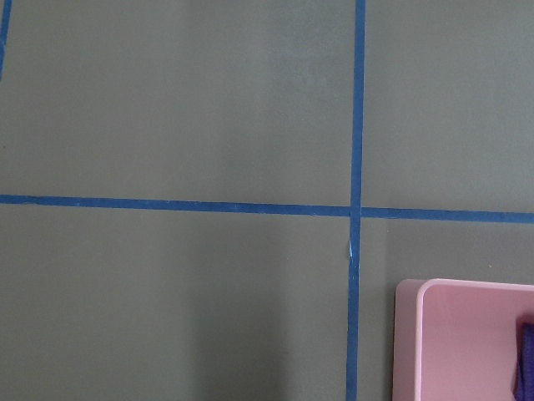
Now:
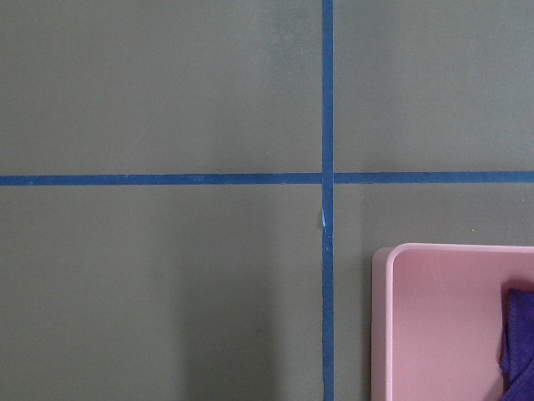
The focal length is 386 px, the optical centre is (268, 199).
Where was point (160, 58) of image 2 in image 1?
[204, 95]
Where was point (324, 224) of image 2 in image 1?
[351, 254]
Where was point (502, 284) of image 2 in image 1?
[517, 319]
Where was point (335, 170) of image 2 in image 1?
[362, 205]
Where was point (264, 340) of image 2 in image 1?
[291, 362]
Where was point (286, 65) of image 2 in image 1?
[320, 106]
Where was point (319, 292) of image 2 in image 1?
[344, 319]
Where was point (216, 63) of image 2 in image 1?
[255, 102]
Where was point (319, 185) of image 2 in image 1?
[348, 218]
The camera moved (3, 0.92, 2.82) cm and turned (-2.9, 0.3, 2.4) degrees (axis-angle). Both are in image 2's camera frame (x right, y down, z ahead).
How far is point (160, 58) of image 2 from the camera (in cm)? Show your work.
Same point in image 1: (204, 95)
Lens distortion: small
With the camera's turn undone = (204, 95) rotated by (2.9, -0.3, -2.4) degrees = (196, 77)
Parallax in x = 196 - 160 = 36 px
Pixels from centre = 196 - 268 = -72 px
Depth = (focal length · move right - pixels from centre · move ahead) / parallax = (386 · 3 - (-72) · 2.82) / 36 = (1158 - (-203.04)) / 36 = 1361.04 / 36 = 37.8 cm
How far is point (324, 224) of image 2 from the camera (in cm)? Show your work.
Same point in image 1: (351, 254)
Lens distortion: small
With the camera's turn undone = (351, 254) rotated by (2.9, -0.3, -2.4) degrees = (350, 231)
Parallax in x = 350 - 324 = 26 px
Pixels from centre = 350 - 268 = 82 px
Depth = (focal length · move right - pixels from centre · move ahead) / parallax = (386 · 3 - 82 · 2.82) / 26 = (1158 - 231.24) / 26 = 926.76 / 26 = 35.6 cm
